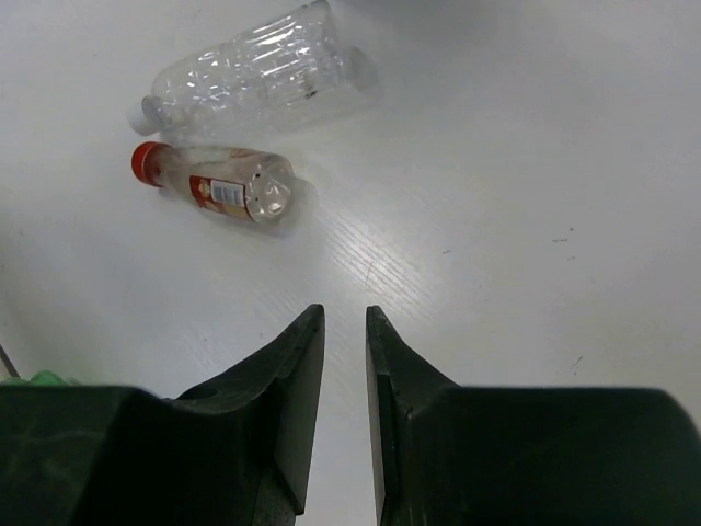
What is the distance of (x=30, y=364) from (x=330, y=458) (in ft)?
1.005

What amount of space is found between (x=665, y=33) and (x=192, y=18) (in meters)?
0.444

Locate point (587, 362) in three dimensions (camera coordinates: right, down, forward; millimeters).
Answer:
(151, 68, 283)

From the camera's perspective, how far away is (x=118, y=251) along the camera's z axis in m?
0.406

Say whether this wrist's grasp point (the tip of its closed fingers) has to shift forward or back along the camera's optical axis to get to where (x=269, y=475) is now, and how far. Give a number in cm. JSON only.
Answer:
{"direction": "back", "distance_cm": 8.1}

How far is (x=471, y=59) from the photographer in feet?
1.181

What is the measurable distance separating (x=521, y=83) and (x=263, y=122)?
22.8 centimetres

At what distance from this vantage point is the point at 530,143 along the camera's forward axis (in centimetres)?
33.0

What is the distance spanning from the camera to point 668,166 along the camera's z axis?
0.300m

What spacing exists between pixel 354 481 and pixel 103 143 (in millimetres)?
412

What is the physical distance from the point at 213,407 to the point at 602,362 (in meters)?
0.286

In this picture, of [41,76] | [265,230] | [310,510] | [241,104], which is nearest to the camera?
[310,510]

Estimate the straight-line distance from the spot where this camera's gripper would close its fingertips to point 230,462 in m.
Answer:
0.096

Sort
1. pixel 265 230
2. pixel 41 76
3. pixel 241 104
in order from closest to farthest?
pixel 265 230 < pixel 241 104 < pixel 41 76

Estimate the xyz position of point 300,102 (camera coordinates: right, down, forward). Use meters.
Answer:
(-0.055, -0.145, 0.395)

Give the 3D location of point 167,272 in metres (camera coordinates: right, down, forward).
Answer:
(-0.174, 0.011, 0.386)

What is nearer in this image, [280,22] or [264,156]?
[264,156]

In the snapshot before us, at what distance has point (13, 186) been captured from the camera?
1.528 feet

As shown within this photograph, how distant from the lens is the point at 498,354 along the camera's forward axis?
0.979 feet

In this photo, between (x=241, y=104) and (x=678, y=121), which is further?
(x=241, y=104)

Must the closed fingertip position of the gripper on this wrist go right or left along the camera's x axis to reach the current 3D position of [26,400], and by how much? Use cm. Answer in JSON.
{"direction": "left", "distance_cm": 2.0}

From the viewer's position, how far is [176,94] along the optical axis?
0.435 m

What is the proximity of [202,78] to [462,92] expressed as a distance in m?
0.260

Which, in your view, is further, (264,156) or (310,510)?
(264,156)

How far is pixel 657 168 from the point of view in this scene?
302mm

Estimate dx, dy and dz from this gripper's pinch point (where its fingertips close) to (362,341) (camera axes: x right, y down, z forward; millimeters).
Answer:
(7, 42, 176)

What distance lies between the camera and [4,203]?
0.463 meters
